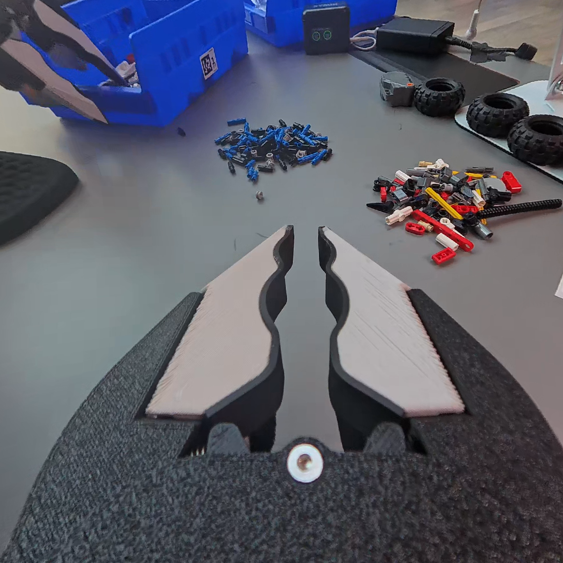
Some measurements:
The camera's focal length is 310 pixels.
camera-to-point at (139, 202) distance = 0.323 meters
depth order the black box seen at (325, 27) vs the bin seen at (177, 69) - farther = The black box
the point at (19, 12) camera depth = 0.318 meters
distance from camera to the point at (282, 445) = 0.174 meters
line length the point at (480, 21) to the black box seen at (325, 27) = 2.979 meters
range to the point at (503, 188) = 0.243 meters
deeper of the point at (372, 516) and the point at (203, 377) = The point at (203, 377)
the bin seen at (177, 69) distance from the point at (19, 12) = 0.149 meters
